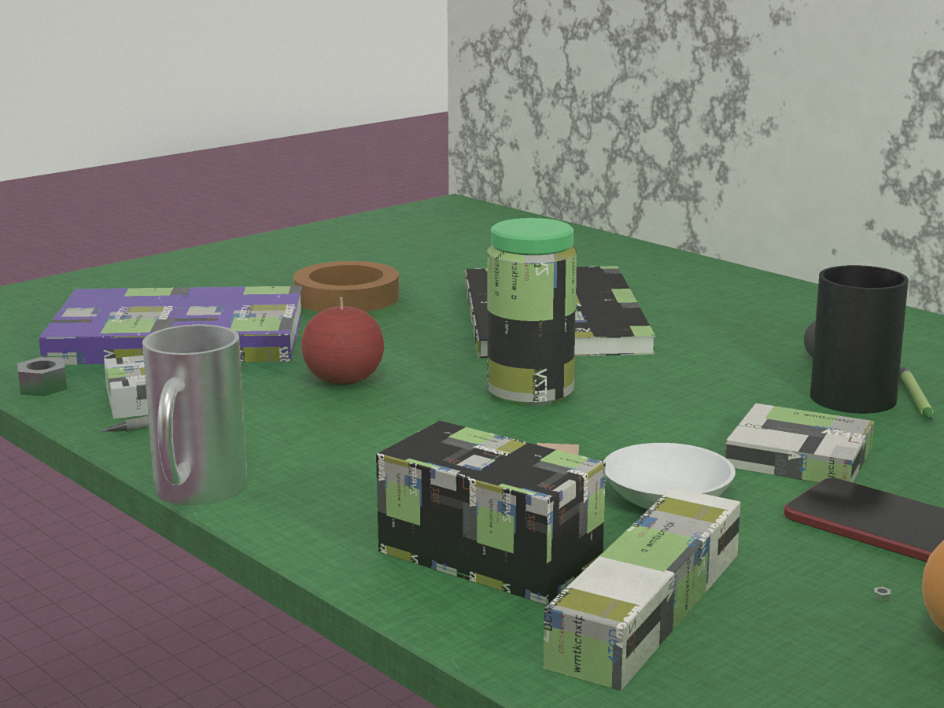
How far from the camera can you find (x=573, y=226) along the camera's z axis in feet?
5.934

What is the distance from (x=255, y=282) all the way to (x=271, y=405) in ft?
1.212

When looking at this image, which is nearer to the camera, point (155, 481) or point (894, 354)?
point (155, 481)

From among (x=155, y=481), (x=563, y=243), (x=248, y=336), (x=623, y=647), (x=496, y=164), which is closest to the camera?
(x=623, y=647)

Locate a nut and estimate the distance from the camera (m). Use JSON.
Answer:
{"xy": [882, 594], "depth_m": 0.917}

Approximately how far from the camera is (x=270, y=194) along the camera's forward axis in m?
5.396

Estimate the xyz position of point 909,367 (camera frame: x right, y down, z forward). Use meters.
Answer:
(0.388, 0.012, 1.324)

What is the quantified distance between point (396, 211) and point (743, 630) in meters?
1.090

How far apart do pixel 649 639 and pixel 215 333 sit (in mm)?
406

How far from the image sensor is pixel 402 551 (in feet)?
3.188

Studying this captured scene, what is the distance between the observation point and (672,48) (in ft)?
5.415

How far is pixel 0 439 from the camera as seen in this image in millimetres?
3198

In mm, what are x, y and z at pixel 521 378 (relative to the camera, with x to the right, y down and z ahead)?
(40, 20, 1224)

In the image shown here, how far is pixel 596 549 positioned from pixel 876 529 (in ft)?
0.636

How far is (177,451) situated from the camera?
104.3cm

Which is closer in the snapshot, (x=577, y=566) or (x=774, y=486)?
(x=577, y=566)

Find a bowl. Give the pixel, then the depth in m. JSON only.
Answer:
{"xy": [666, 471], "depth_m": 1.089}

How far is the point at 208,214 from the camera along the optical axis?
5115 mm

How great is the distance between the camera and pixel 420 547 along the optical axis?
962 mm
